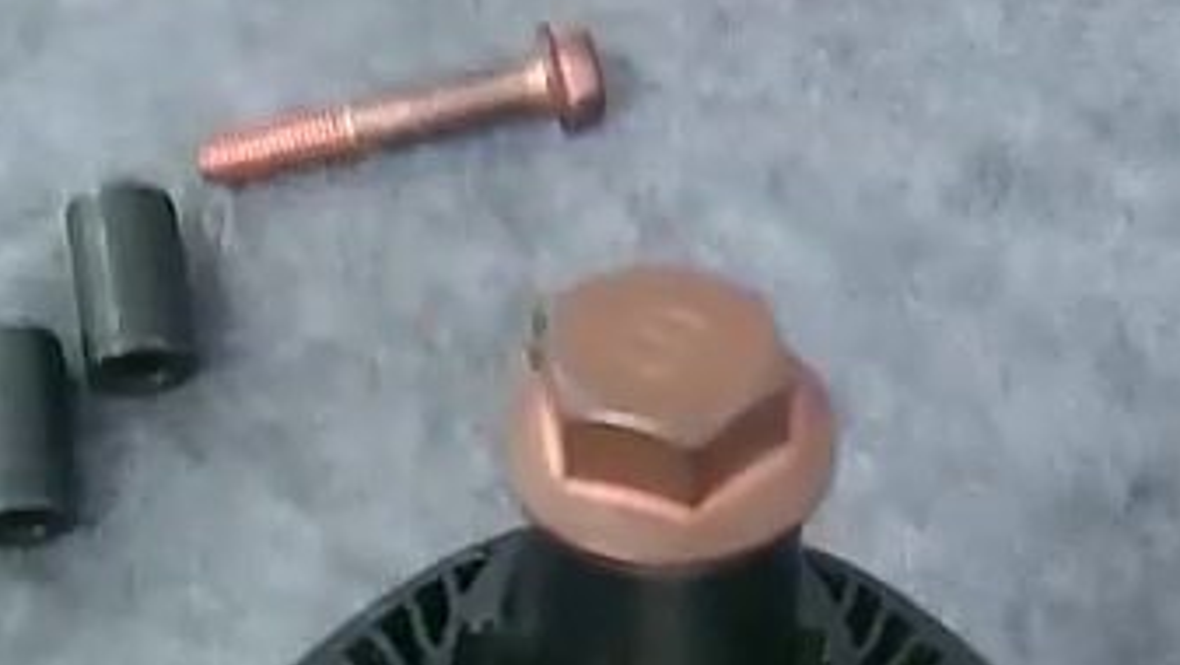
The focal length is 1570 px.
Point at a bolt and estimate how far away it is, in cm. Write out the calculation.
Position in the image: (558, 89)
Opposite edges: (225, 133), (602, 73)
Apparent size = sqrt((602 - 225)**2 + (133 - 73)**2) = 382 px
Actual size ~ 7.0 cm
Depth = focal length * actual size / apparent size = 1570 * 7.0 / 382 = 28.8 cm
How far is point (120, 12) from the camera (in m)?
0.311
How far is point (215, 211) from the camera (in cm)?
28.8
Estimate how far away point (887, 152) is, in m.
0.292
